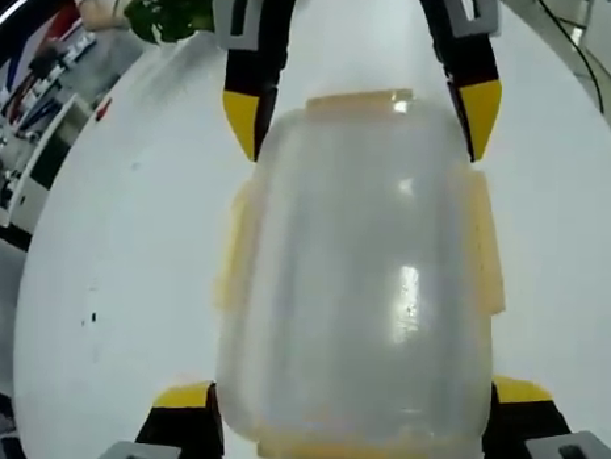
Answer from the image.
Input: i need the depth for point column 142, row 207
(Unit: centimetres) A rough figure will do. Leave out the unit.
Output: 29
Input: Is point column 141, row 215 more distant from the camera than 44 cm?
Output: no
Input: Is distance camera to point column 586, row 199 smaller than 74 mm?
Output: no
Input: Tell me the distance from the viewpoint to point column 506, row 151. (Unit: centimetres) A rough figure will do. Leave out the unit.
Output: 18
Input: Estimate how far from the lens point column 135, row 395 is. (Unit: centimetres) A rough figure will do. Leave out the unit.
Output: 19
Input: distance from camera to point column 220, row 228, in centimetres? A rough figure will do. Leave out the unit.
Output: 23
